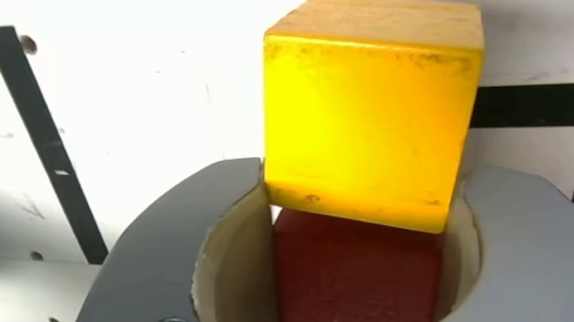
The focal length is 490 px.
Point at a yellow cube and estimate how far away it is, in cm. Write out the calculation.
Pixel: (370, 79)
Edges: (265, 105), (468, 119)
Size in the image = √((468 − 265)² + (119 − 105)²) = 203 px
Real size ≈ 4.0 cm
Distance from the camera = focal length × real size / size in the image = 490 × 4.0 / 203 = 9.7 cm
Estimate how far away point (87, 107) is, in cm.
24.9
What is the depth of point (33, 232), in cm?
31.5
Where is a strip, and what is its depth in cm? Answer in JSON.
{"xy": [1, 38], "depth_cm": 23.8}
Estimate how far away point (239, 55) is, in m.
0.213
